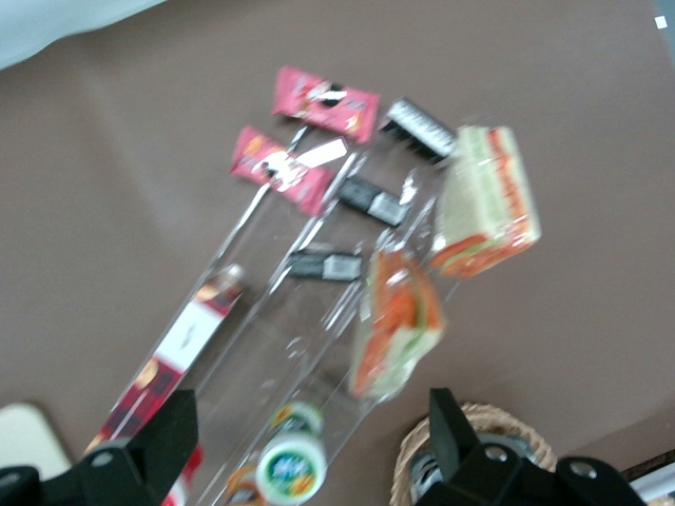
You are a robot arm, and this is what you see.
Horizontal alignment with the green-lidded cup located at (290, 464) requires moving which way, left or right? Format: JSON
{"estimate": "left"}
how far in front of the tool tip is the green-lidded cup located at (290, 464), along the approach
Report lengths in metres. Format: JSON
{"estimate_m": 0.164}
